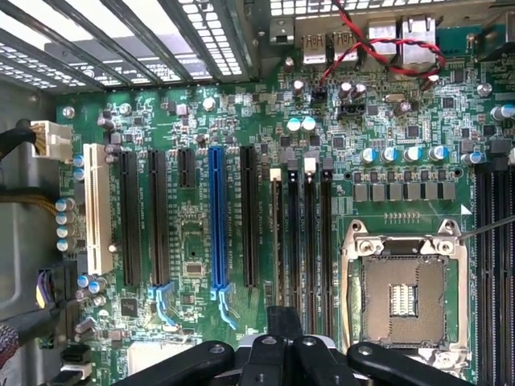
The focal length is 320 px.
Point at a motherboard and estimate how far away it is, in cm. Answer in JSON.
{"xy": [194, 161], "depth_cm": 21.0}
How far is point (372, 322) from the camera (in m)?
0.201
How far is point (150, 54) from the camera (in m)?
0.166
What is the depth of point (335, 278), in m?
0.204
